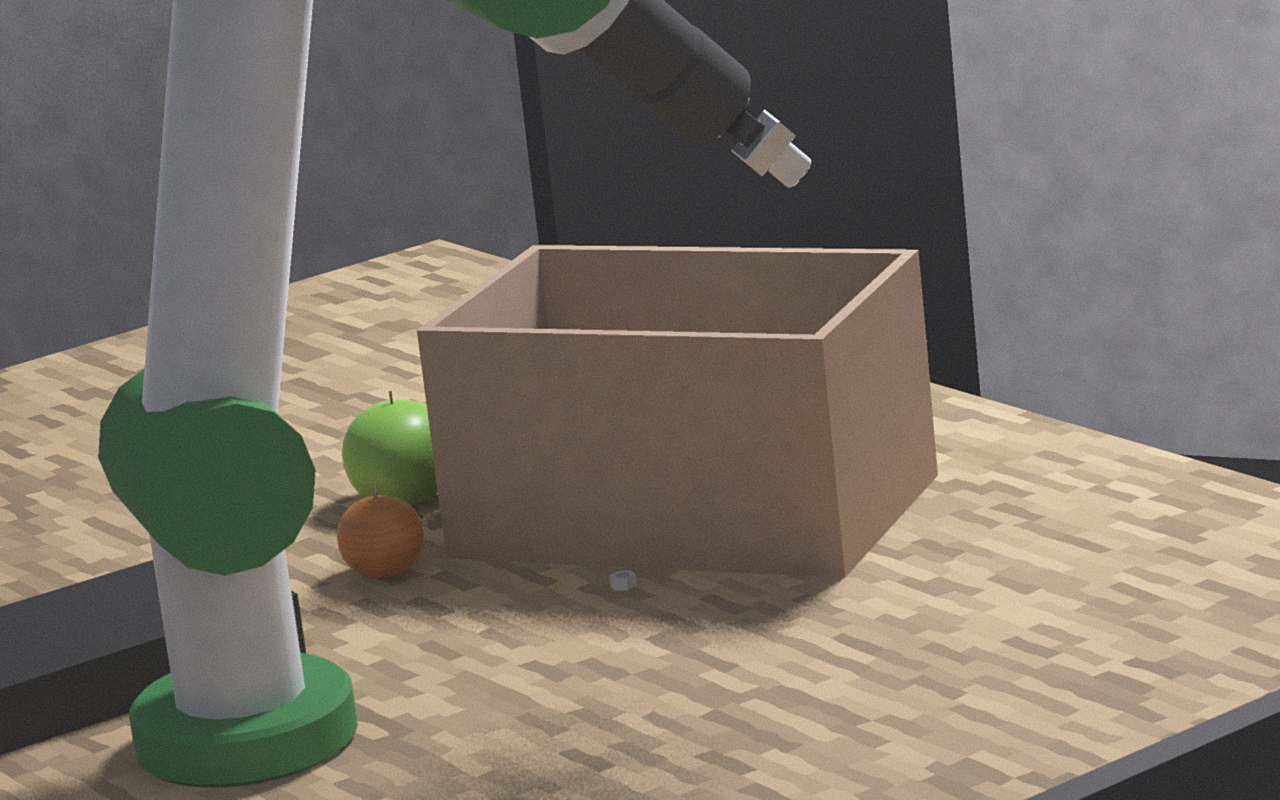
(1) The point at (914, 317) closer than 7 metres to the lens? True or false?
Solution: True.
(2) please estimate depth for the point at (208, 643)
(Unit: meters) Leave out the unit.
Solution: 2.37
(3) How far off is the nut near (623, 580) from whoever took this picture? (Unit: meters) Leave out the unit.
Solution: 2.62
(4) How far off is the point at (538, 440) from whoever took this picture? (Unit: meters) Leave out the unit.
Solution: 2.66
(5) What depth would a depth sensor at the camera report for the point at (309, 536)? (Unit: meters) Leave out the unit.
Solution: 2.79
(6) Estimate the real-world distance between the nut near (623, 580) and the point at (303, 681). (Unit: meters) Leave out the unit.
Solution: 0.29
